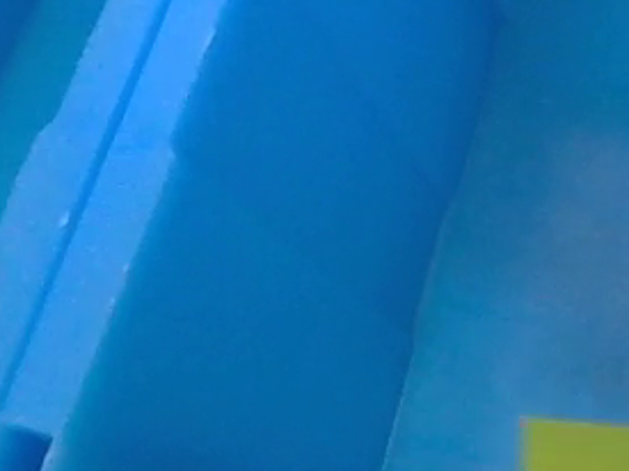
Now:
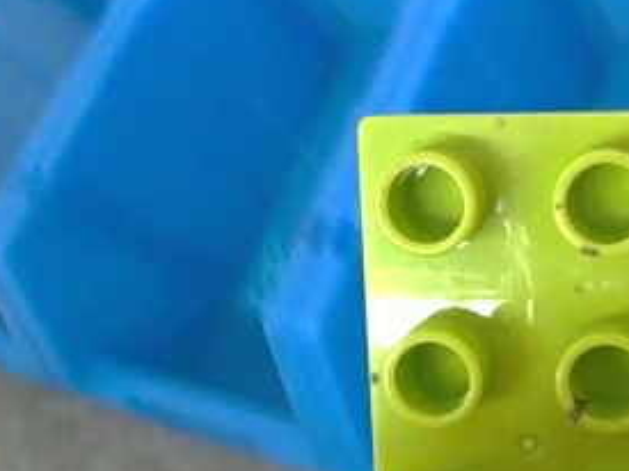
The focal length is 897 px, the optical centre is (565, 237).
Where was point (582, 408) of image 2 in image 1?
moved
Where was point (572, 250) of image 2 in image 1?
moved
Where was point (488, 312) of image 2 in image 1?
moved
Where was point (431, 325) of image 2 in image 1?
moved
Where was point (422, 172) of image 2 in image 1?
moved
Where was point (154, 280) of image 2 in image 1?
out of view
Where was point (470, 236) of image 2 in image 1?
moved
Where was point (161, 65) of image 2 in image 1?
out of view
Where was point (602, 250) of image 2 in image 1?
moved
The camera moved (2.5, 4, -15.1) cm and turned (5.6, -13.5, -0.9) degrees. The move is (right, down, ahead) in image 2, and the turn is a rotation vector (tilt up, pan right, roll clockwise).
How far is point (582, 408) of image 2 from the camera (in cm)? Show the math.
In image 1: it moved, so can't triangulate
Depth by eye ≈ 8.3 cm
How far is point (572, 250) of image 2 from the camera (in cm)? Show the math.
In image 1: it moved, so can't triangulate
Depth by eye ≈ 8.4 cm
